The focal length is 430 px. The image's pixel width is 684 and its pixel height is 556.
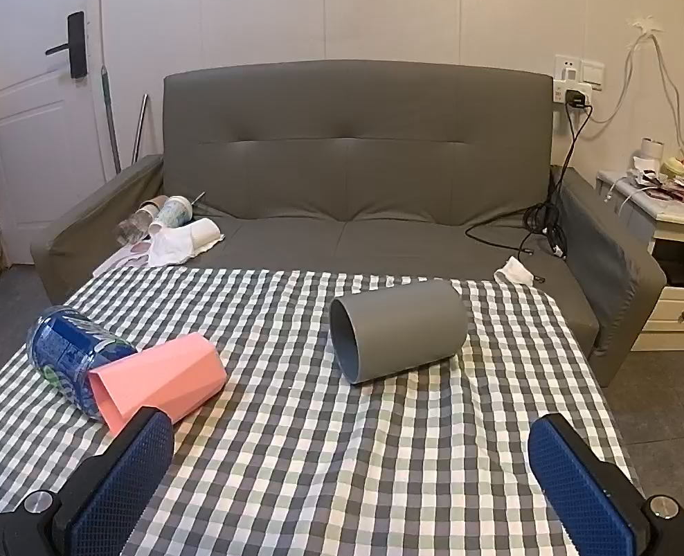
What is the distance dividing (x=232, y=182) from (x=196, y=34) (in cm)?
51.6

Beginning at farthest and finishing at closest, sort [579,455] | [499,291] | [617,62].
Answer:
1. [617,62]
2. [499,291]
3. [579,455]

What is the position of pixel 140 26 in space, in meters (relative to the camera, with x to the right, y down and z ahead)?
(-0.678, -0.843, 1.133)

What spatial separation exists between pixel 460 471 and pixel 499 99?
1.06 meters

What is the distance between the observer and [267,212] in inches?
48.17

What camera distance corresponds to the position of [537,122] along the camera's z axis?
1.04 m

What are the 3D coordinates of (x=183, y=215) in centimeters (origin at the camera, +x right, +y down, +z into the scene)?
(-44.4, -17.6, 113.4)

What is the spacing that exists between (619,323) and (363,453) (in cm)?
70.2

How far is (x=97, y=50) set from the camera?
117.8 centimetres

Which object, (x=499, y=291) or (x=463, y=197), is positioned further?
(x=463, y=197)

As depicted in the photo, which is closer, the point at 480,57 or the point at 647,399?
the point at 647,399

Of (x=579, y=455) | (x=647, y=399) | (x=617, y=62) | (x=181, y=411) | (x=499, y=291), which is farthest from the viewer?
(x=617, y=62)

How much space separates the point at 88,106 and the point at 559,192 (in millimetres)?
1603

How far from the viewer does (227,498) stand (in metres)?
0.24

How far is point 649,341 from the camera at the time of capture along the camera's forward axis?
1065 millimetres

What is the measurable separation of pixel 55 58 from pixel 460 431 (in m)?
1.77

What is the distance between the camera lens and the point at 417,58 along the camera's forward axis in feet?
3.66

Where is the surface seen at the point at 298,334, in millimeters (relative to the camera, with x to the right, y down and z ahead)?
(-42, 54, 401)

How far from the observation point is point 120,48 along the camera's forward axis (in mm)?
1172

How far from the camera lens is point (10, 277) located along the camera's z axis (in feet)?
5.30

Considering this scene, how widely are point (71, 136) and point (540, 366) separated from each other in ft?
5.59

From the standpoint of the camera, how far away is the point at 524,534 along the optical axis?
0.695 feet
